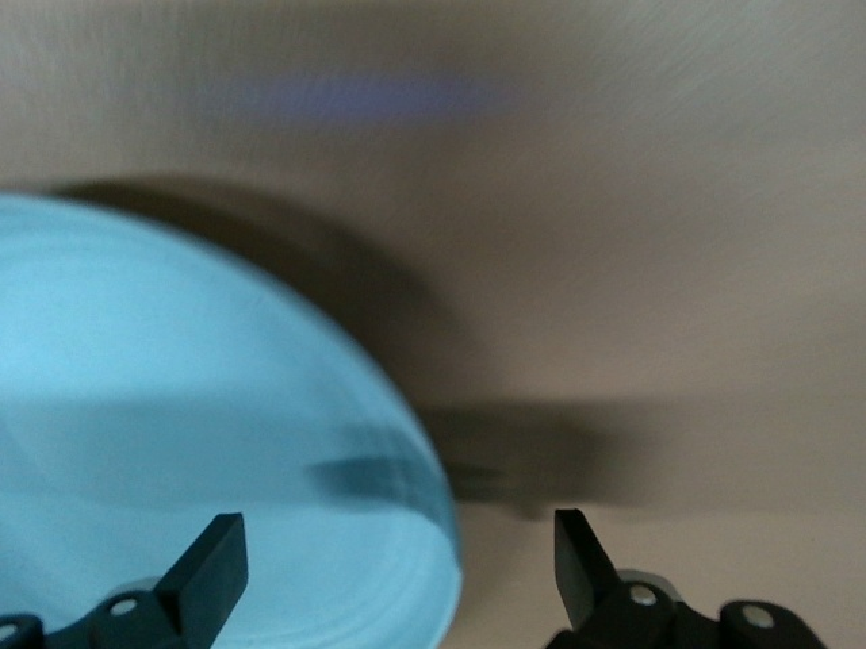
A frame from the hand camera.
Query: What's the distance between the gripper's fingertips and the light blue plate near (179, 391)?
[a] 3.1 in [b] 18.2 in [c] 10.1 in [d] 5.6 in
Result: [a] 3.1 in
